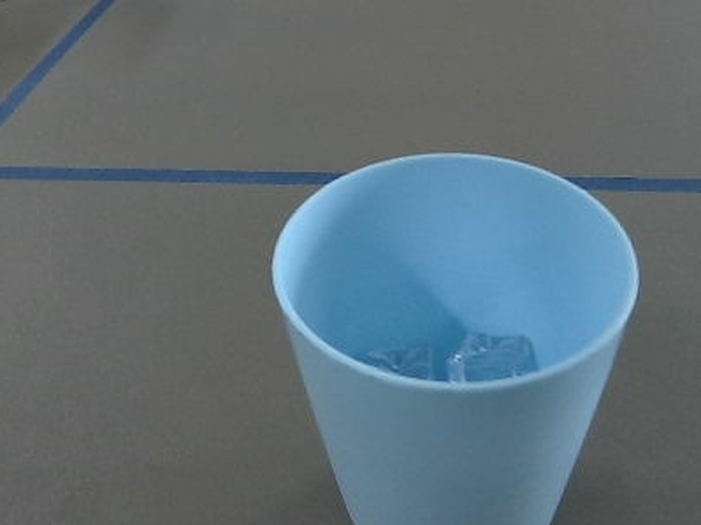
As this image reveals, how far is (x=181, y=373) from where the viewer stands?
10.67 inches

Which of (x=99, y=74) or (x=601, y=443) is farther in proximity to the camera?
(x=99, y=74)

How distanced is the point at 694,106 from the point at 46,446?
32.1 cm

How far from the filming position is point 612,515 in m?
0.218

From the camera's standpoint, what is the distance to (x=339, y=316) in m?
0.210

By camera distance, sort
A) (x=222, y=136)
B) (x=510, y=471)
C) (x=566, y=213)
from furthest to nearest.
(x=222, y=136), (x=566, y=213), (x=510, y=471)

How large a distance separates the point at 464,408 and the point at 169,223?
0.215 metres

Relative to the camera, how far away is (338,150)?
0.375 metres

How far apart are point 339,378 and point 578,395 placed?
4.7 cm

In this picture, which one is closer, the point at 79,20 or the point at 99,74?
the point at 99,74

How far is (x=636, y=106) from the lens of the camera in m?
0.392

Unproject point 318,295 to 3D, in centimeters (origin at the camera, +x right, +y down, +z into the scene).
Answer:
(-0.8, 0.8, 20.0)

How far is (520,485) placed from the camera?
6.88 inches

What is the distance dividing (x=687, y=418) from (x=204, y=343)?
6.17 inches

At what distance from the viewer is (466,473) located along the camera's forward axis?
6.55 inches

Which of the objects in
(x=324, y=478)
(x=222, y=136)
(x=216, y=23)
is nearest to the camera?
(x=324, y=478)

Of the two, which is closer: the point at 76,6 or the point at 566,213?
the point at 566,213

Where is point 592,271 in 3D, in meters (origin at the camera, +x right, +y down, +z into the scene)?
(0.056, 0.002, 0.187)

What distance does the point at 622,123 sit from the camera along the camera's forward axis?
0.379 metres

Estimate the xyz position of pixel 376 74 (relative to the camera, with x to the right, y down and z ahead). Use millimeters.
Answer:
(14, -100, 432)

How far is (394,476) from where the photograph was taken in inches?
6.85

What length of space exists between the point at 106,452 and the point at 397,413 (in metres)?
0.126

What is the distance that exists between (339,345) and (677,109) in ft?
0.840
